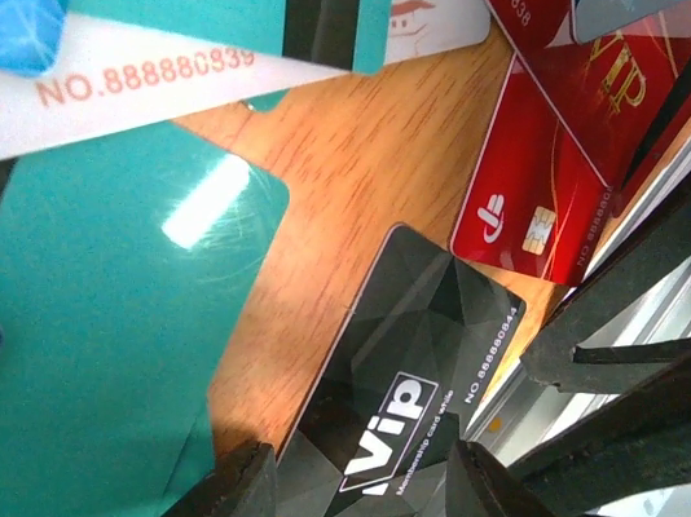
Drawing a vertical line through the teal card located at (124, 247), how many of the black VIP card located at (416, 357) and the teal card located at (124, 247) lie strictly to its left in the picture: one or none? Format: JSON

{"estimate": "none"}

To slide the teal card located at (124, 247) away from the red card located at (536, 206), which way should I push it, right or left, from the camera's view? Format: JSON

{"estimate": "left"}

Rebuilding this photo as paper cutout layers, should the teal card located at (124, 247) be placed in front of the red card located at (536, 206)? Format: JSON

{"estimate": "yes"}

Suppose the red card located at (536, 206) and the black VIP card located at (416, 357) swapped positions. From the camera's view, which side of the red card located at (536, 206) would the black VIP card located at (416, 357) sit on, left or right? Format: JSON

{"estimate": "right"}

